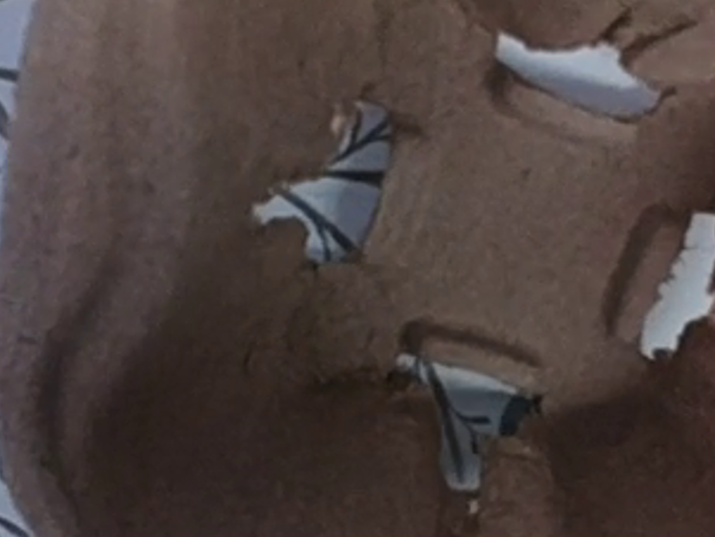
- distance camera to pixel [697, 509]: 0.087 meters.
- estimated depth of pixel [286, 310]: 0.110 meters.
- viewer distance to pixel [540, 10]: 0.096 meters.
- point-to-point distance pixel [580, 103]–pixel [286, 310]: 0.048 meters.
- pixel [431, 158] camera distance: 0.105 meters.
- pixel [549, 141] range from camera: 0.103 meters.
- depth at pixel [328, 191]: 0.110 meters.
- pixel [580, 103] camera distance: 0.101 meters.
